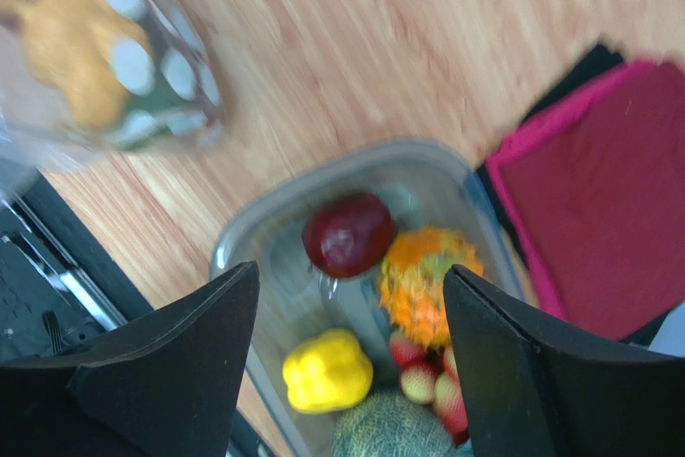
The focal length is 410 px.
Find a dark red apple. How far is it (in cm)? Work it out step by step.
Pixel: (347, 235)
Edge pixels: (308, 256), (390, 215)
Size in pixels = sqrt((390 - 308)^2 + (256 - 215)^2) = 92 px
Actual size: about 8.1 cm
Depth = focal length * actual size / size in pixels = 410 * 8.1 / 92 = 36.1 cm
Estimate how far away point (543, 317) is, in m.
0.094
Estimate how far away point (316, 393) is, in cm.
35.3
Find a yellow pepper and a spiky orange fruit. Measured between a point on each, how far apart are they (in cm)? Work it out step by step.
Yellow pepper: pixel (328, 365), depth: about 36.4 cm
Spiky orange fruit: pixel (427, 249), depth: about 34.9 cm
Offset in the image plane: about 13.5 cm
Depth offset = 36.4 - 34.9 = 1.5 cm
Straight-line distance = sqrt(offset in the image plane^2 + depth offset^2) = sqrt(13.5^2 + 1.5^2) = 13.6 cm
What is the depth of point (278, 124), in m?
0.400
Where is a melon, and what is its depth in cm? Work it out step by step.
Pixel: (387, 427)
Edge pixels: (337, 423), (440, 423)
Size in pixels = 440 - 337 = 103 px
Actual size: about 9.5 cm
Depth = focal length * actual size / size in pixels = 410 * 9.5 / 103 = 37.8 cm
